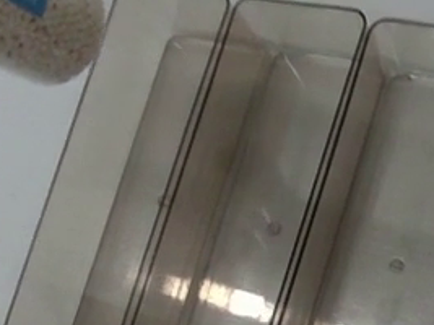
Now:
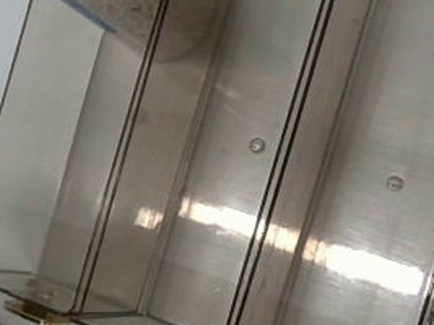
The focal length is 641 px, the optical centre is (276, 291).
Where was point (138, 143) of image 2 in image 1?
[167, 225]
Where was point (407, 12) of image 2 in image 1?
[406, 120]
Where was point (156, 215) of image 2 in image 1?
[182, 290]
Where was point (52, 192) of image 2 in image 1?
[86, 267]
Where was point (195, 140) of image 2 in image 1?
[219, 224]
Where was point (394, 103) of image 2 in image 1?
[395, 196]
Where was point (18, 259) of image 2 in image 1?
out of view
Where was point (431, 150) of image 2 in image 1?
[428, 238]
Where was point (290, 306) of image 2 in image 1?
out of view
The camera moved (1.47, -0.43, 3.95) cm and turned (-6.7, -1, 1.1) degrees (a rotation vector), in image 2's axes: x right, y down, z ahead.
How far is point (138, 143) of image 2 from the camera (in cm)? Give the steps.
In image 1: (167, 225)
Lens distortion: small
Without the rotation = (167, 225) rotated by (6.7, 1, -1.1) degrees = (175, 150)
Shift in x = 175 - 138 = 37 px
Pixels from centre = 175 - 276 = -101 px
Depth = (focal length · move right - pixels from centre · move ahead) / shift = (641 · 1.47 - (-101) · 3.95) / 37 = (942.27 - (-398.95)) / 37 = 1341.22 / 37 = 36.2 cm
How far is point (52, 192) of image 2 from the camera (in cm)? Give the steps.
In image 1: (86, 267)
Lens distortion: small
Without the rotation = (86, 267) rotated by (6.7, 1, -1.1) degrees = (95, 195)
Shift in x = 95 - 52 = 43 px
Pixels from centre = 95 - 276 = -181 px
Depth = (focal length · move right - pixels from centre · move ahead) / shift = (641 · 1.47 - (-181) · 3.95) / 43 = (942.27 - (-714.95)) / 43 = 1657.22 / 43 = 38.5 cm
